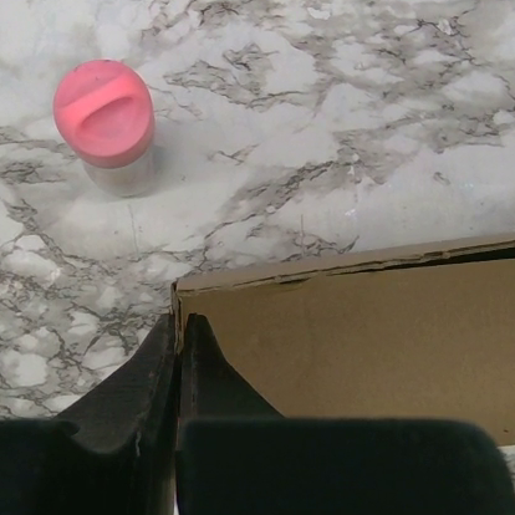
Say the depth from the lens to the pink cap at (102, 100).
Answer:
about 21.6 centimeters
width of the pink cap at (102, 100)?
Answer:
about 4.1 centimeters
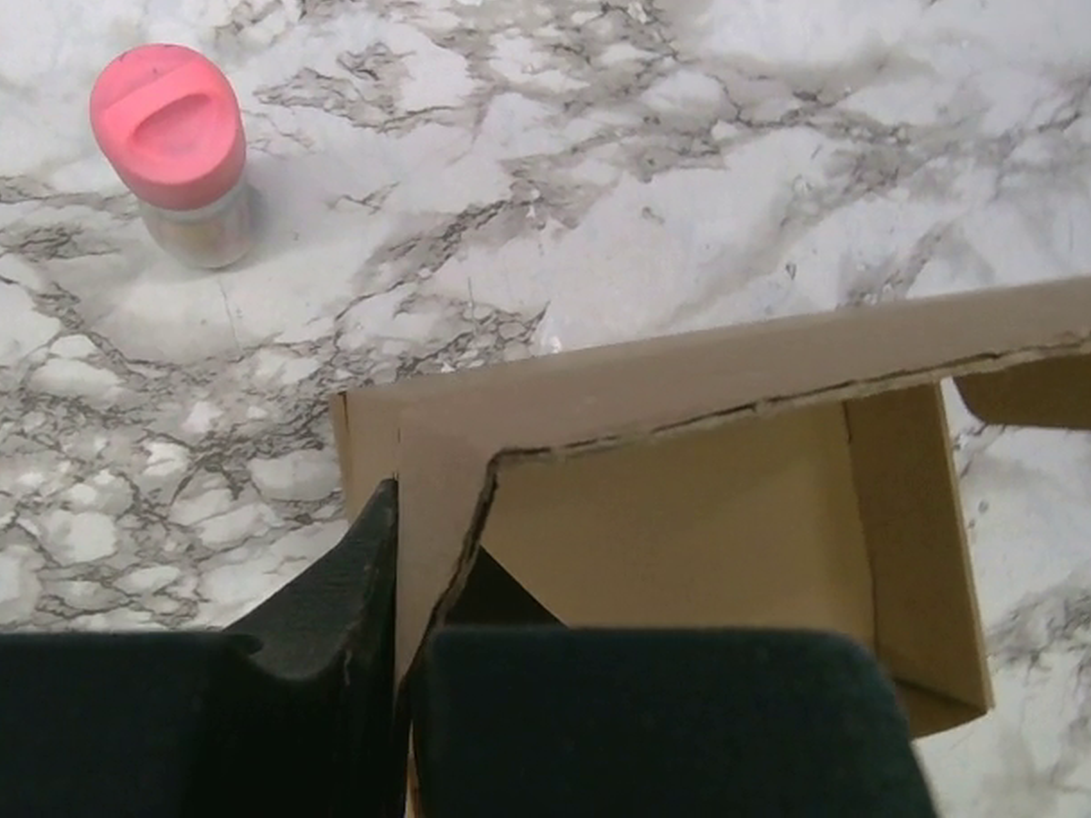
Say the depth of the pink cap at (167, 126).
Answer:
about 22.1 centimeters
